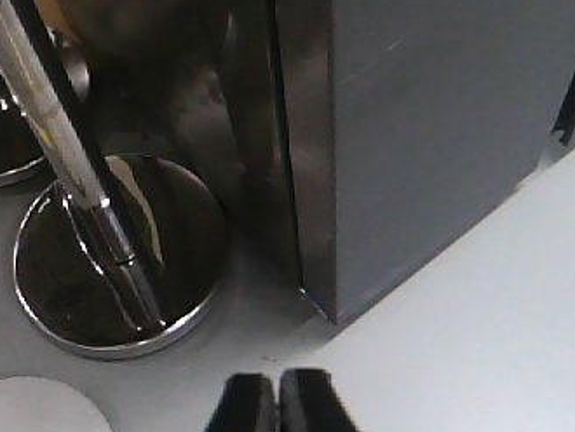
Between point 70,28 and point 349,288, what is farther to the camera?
point 70,28

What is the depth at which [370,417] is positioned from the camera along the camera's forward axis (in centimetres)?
112.2

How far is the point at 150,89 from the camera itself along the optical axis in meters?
1.179

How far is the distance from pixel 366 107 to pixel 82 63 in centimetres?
76.2

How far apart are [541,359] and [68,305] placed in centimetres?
63.2

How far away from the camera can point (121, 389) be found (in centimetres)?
116.5

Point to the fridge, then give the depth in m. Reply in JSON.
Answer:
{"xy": [471, 20], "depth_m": 0.734}

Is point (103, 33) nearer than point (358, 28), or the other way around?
point (358, 28)

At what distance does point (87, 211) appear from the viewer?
3.580 feet

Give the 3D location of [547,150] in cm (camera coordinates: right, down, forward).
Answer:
(38.0, -9.6, 126.7)

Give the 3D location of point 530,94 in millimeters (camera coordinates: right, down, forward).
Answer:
(274, -137, 976)

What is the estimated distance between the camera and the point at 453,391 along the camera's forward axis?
1.128 meters

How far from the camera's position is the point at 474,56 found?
2.602 feet

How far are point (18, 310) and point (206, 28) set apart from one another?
0.598m

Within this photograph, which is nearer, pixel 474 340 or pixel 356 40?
pixel 356 40

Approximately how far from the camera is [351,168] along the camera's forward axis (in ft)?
2.585

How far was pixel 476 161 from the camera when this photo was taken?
1.013 m

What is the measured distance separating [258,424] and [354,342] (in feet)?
3.568
